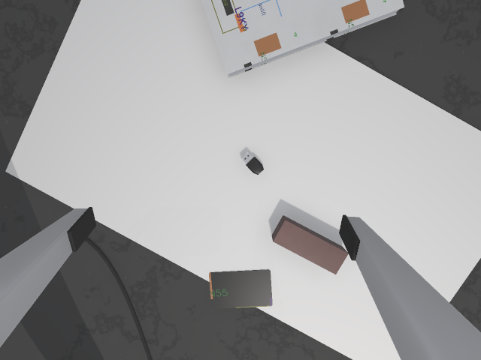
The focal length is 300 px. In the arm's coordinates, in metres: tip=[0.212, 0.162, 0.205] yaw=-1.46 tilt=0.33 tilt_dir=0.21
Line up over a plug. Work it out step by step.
Plug: at (252, 163)
Where the gripper would land: (241, 168)
Offset right in the picture ≈ 0.015 m
Offset up in the picture ≈ 0.008 m
Picture right, in the arm's axes = (cos(yaw), sin(yaw)) = (cos(-1.46), sin(-1.46)) = (0.111, -0.994)
Picture up, in the arm's axes = (-sin(yaw), cos(yaw)) = (0.994, 0.111)
Move = offset right × picture right + offset up × picture up = 0.015 × (0.111, -0.994) + 0.008 × (0.994, 0.111) = (0.010, -0.014) m
New position = tip + move = (0.212, 0.162) + (0.010, -0.014) = (0.222, 0.148) m
Distance to move = √(0.010² + (-0.014)²) = 0.017 m
Lined up before moving (within 0.02 m)? 0.017 < 0.02, so yes
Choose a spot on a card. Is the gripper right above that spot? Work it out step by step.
Card: at (240, 289)
Where the gripper would land: (241, 168)
Offset right in the picture ≈ 0.003 m
Offset up in the picture ≈ -0.169 m
Picture right, in the arm's axes = (cos(yaw), sin(yaw)) = (cos(-1.46), sin(-1.46)) = (0.111, -0.994)
Picture up, in the arm's axes = (-sin(yaw), cos(yaw)) = (0.994, 0.111)
Move = offset right × picture right + offset up × picture up = 0.003 × (0.111, -0.994) + (-0.169) × (0.994, 0.111) = (-0.168, -0.022) m
New position = tip + move = (0.212, 0.162) + (-0.168, -0.022) = (0.044, 0.140) m
Distance to move = √((-0.168)² + (-0.022)²) = 0.169 m
Lined up (within 0.02 m)? 0.169 ≥ 0.02, so no
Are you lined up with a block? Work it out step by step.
Block: at (309, 244)
Where the gripper would land: (241, 168)
Offset right in the picture ≈ 0.089 m
Offset up in the picture ≈ -0.092 m
Picture right, in the arm's axes = (cos(yaw), sin(yaw)) = (cos(-1.46), sin(-1.46)) = (0.111, -0.994)
Picture up, in the arm's axes = (-sin(yaw), cos(yaw)) = (0.994, 0.111)
Move = offset right × picture right + offset up × picture up = 0.089 × (0.111, -0.994) + (-0.092) × (0.994, 0.111) = (-0.082, -0.099) m
New position = tip + move = (0.212, 0.162) + (-0.082, -0.099) = (0.130, 0.063) m
Distance to move = √((-0.082)² + (-0.099)²) = 0.129 m
Lined up (within 0.02 m)? 0.129 ≥ 0.02, so no
